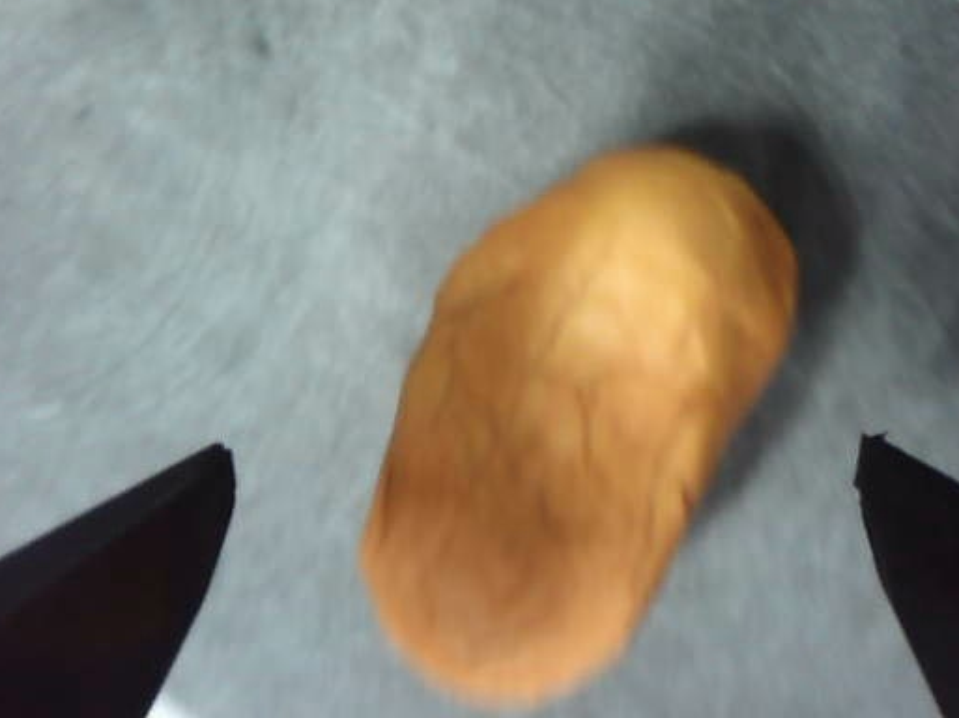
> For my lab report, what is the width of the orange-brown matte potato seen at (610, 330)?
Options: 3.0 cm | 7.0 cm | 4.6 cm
4.6 cm
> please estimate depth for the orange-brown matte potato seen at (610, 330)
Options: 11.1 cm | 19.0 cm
11.1 cm
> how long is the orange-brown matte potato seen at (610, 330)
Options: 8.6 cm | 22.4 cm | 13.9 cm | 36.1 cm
8.6 cm
